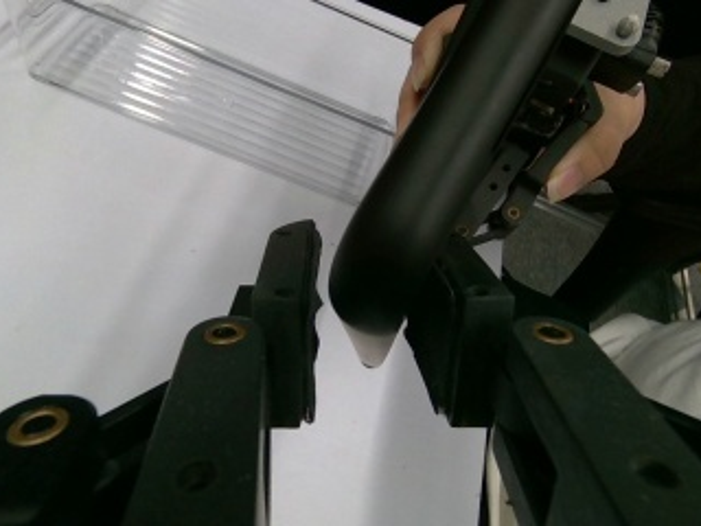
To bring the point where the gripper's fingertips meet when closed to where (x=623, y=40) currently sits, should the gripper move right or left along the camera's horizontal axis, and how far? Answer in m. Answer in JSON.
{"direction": "right", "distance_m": 0.084}

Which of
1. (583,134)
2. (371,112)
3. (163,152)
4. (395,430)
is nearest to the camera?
(583,134)

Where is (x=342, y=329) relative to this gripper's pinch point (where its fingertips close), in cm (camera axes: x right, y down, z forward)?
(-1.1, 3.8, 17.5)

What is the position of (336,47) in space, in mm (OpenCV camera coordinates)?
(-13, -189, 415)

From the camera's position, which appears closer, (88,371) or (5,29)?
(88,371)

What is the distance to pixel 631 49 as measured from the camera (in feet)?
0.547

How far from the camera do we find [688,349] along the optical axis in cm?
31.5

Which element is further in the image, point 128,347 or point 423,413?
point 423,413

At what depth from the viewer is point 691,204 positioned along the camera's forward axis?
0.397 metres

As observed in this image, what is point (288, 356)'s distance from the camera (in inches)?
3.24

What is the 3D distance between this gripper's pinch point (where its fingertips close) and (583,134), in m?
0.143

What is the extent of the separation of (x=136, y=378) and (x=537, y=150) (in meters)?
0.218

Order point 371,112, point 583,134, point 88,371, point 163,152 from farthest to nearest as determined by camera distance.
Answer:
point 371,112 → point 163,152 → point 88,371 → point 583,134

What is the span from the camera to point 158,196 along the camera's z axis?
29.4 centimetres

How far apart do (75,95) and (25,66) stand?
0.130 ft

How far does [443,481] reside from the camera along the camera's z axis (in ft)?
0.857

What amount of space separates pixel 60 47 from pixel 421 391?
33.7 centimetres

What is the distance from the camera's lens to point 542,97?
0.195m

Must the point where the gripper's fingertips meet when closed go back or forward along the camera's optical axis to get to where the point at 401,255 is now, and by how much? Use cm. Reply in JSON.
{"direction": "back", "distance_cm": 3.6}

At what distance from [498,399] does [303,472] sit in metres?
0.186

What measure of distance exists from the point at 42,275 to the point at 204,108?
0.521 ft

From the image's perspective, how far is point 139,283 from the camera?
0.862ft

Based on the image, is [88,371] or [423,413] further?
[423,413]

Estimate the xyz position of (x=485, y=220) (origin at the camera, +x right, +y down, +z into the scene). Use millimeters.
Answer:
(61, -19, 217)

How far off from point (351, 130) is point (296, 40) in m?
0.105

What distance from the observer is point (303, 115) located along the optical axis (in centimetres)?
36.3

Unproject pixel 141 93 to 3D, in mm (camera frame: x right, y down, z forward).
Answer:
(-146, -119, 327)
